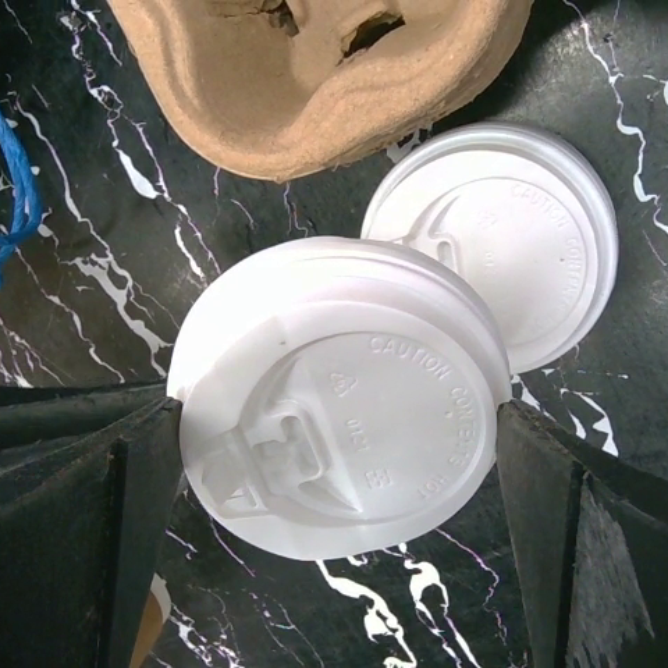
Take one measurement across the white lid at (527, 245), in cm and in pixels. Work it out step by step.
Physical size ~ 8.1 cm
Edge pixels: (419, 148), (600, 310)
Size in the image = sqrt((600 - 419)**2 + (310 - 148)**2) = 243 px
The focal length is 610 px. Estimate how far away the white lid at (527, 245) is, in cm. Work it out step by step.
Distance = focal length * physical size / size in the image = 610 * 8.1 / 243 = 20.3 cm
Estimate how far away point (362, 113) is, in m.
0.152
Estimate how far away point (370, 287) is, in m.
0.134
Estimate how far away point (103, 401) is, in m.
0.199
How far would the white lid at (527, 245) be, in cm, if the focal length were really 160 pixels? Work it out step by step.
Distance = focal length * physical size / size in the image = 160 * 8.1 / 243 = 5.3 cm
